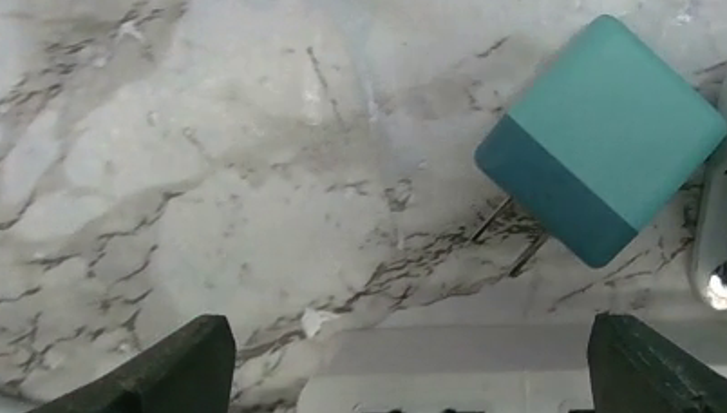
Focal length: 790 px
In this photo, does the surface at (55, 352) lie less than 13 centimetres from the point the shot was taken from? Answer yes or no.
No.
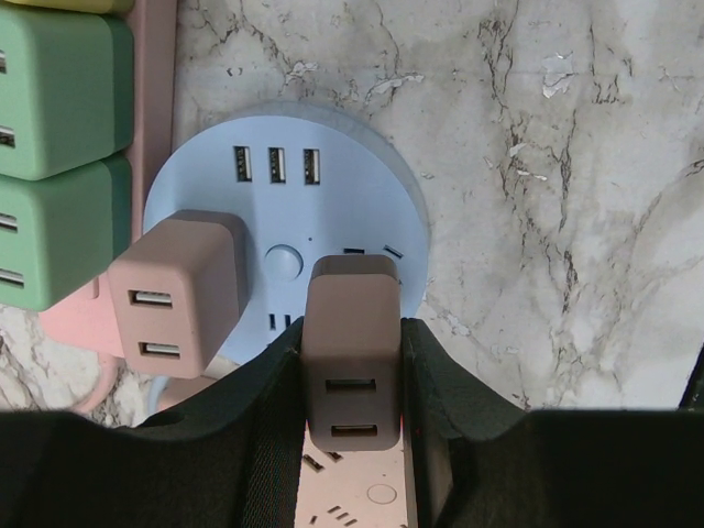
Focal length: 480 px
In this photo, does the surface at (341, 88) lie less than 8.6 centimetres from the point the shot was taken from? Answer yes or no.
No.
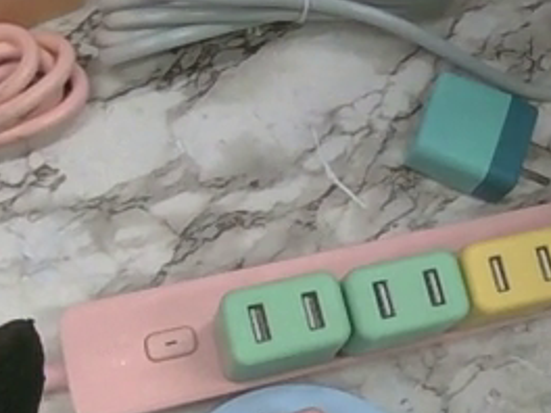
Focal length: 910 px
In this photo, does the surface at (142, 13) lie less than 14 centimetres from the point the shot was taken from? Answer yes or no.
No.
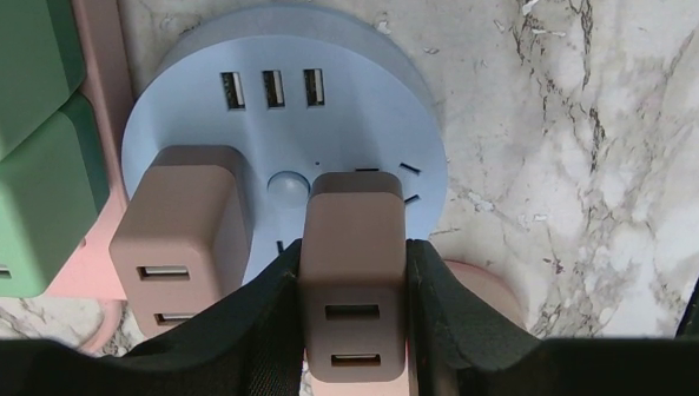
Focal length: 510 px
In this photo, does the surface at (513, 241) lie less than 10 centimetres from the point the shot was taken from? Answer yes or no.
No.
